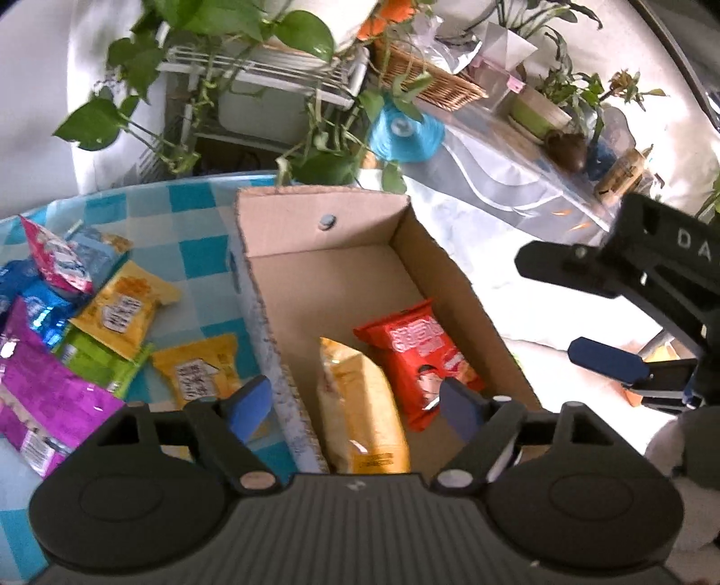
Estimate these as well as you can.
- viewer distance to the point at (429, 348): 10.8 inches
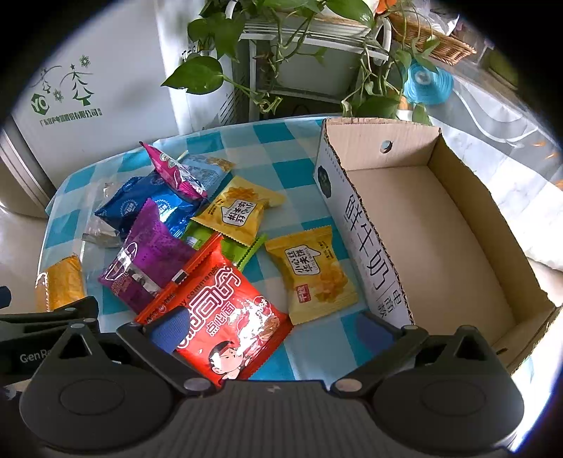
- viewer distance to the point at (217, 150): 14.2 inches
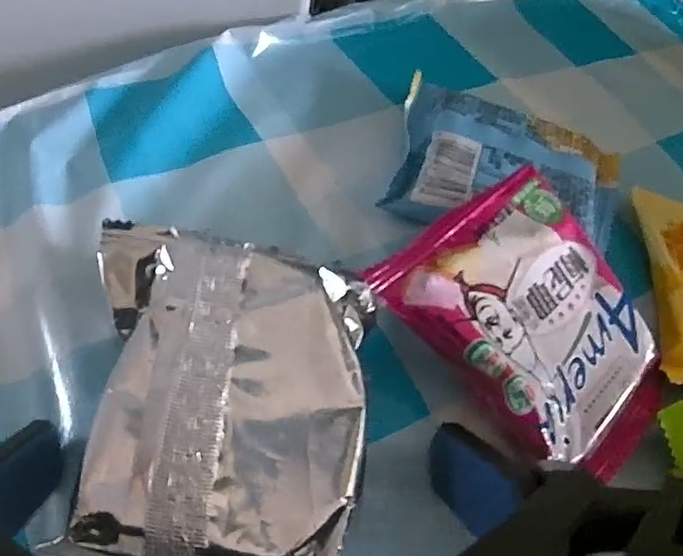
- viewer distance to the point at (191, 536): 4.4 inches
